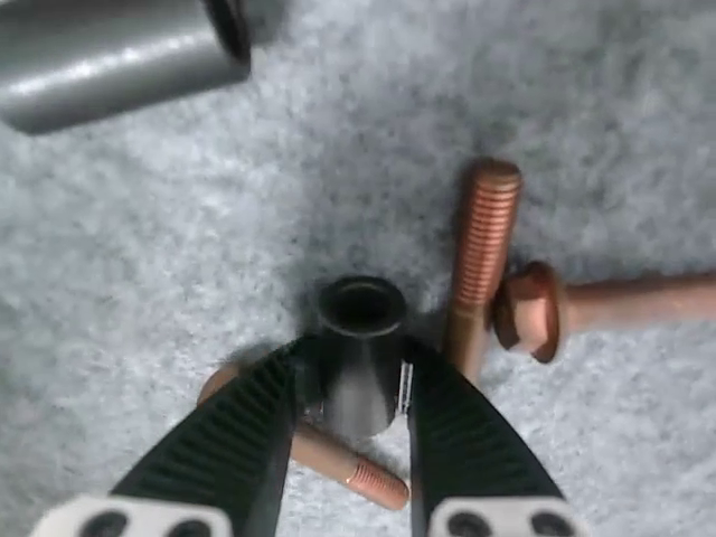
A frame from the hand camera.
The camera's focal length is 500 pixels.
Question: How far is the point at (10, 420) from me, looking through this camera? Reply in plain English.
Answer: Depth: 5.4 inches.

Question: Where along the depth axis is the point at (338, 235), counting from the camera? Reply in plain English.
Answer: The point at (338, 235) sits about 4.0 inches away.

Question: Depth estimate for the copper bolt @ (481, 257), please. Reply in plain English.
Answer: 3.8 inches from the camera.

